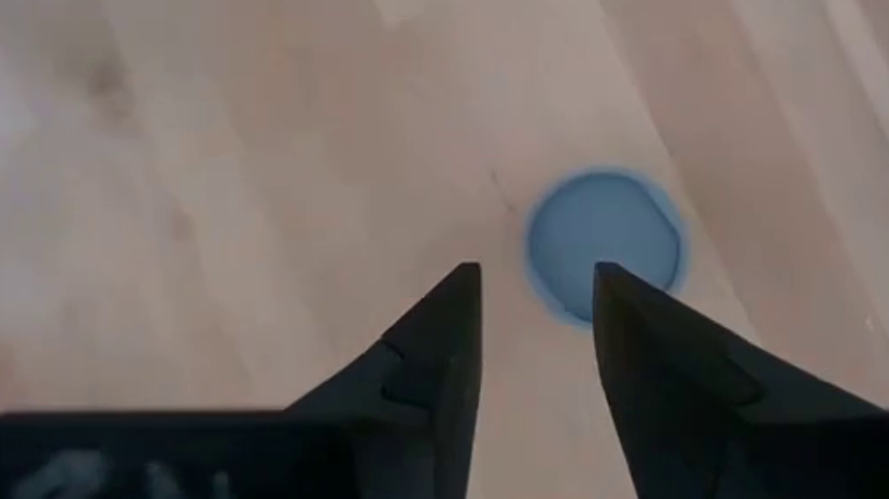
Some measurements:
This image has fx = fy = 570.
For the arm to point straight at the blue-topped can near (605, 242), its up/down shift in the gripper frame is 4.5 centimeters down.
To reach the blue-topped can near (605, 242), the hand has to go right.
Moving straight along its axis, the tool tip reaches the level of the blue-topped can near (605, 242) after 11.1 centimeters.
